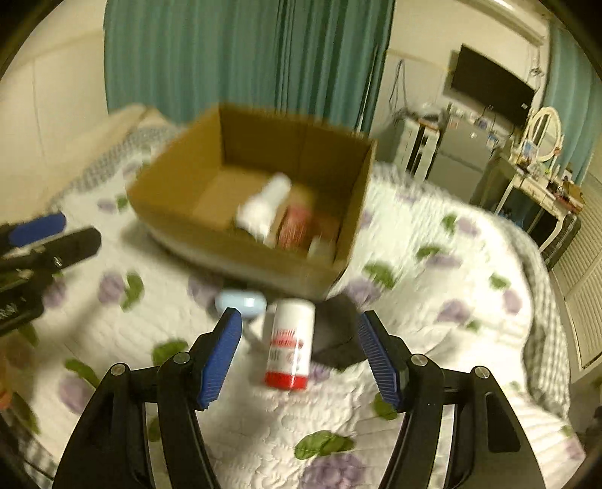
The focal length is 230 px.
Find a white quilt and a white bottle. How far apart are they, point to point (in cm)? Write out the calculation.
White quilt: at (442, 279), depth: about 22.9 cm
White bottle: at (287, 371), depth: about 16.7 cm
Difference across the image: about 18.4 cm
Depth difference = 22.9 - 16.7 = 6.2 cm
Straight-line distance = sqrt(difference across the image^2 + depth difference^2) = sqrt(18.4^2 + 6.2^2) = 19.4 cm
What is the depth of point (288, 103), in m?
1.89
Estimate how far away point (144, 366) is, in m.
0.17
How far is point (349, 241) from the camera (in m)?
0.19
